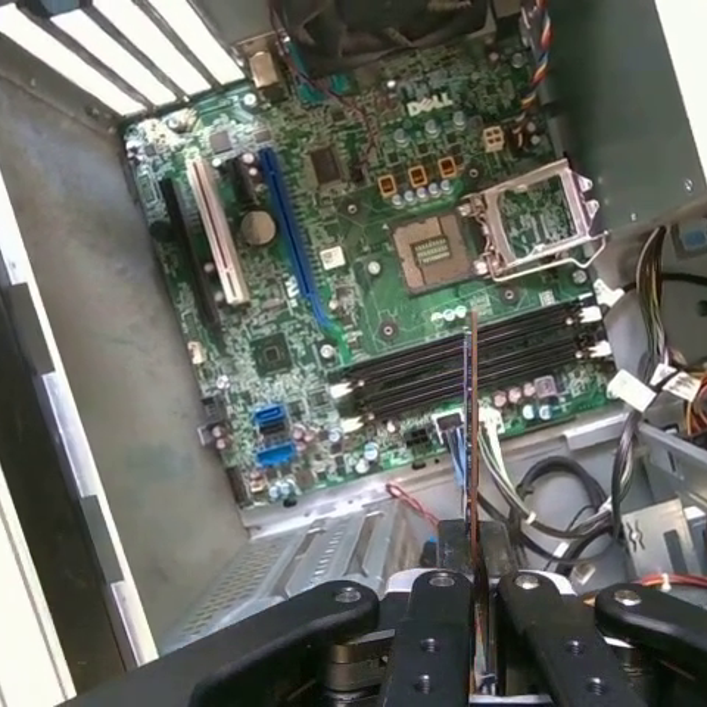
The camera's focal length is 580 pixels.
How wide is the processor chip at (432, 249), for grasping purposes? Tell me briefly.
Around 39 mm, I'd say.

